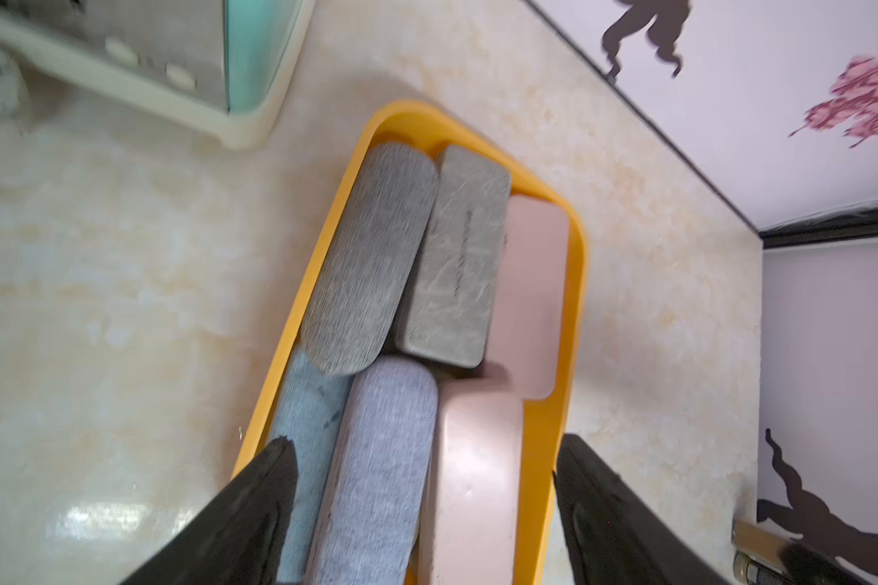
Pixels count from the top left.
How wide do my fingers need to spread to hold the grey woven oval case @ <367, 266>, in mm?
54 millimeters

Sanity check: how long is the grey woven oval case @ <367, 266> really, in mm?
157 millimeters

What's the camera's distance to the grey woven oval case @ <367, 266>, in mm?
227 millimeters

